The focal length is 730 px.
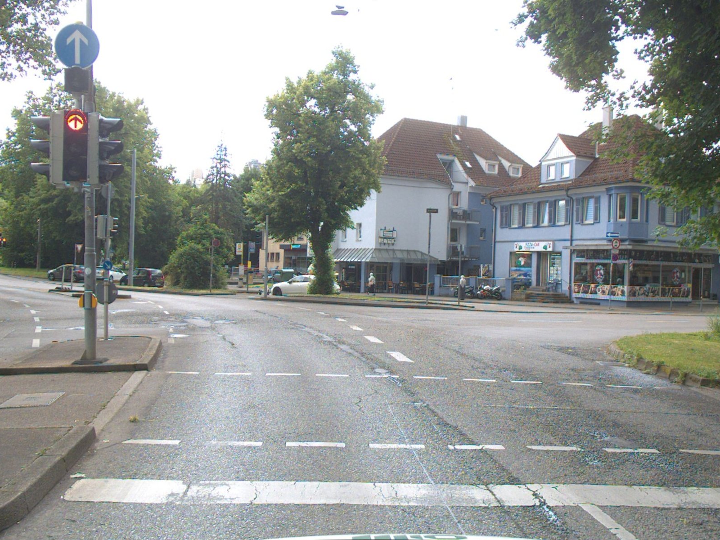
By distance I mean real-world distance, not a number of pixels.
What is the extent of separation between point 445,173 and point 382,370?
49903 millimetres

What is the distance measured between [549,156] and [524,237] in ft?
18.6

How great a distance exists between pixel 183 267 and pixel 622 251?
1030 inches

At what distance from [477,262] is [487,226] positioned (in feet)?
10.1

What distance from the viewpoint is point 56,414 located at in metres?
7.23

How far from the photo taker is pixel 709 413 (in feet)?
27.7

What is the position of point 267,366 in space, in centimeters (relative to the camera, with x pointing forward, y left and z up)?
(1093, 138, -139)

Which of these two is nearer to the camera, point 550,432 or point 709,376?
point 550,432

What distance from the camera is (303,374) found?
10.4 metres

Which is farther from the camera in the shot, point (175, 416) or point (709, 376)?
point (709, 376)

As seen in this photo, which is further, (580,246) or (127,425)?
(580,246)

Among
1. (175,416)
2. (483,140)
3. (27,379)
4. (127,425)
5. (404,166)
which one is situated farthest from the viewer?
(483,140)

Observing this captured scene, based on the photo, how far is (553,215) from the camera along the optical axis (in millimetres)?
49091

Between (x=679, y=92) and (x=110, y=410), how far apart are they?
1422cm

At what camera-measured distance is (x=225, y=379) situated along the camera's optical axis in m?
9.72

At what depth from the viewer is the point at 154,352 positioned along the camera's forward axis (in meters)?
11.6

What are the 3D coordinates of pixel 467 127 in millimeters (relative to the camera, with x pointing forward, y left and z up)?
(66932, -9962, 12600)

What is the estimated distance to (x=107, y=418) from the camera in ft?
23.2

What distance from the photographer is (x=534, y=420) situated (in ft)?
24.6

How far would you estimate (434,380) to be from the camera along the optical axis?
396 inches

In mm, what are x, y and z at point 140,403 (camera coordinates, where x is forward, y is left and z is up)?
(7856, 2363, -1372)

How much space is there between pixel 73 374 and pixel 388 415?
492cm

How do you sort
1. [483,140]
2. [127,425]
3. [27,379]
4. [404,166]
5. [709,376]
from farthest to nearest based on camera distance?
[483,140] > [404,166] > [709,376] > [27,379] > [127,425]
